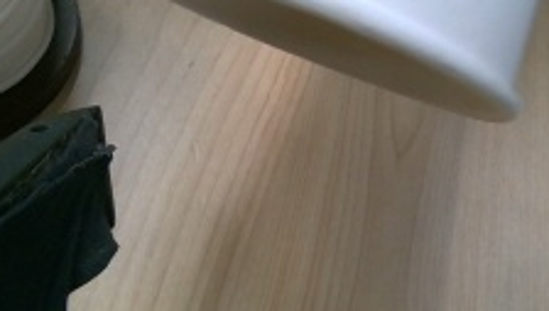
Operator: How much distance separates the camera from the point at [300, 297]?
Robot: 18.9 cm
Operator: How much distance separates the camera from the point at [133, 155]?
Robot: 20.1 cm
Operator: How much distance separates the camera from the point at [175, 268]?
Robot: 18.6 cm
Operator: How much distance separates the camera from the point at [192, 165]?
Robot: 20.4 cm
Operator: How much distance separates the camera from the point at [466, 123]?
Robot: 23.3 cm
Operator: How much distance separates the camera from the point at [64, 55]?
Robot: 20.4 cm
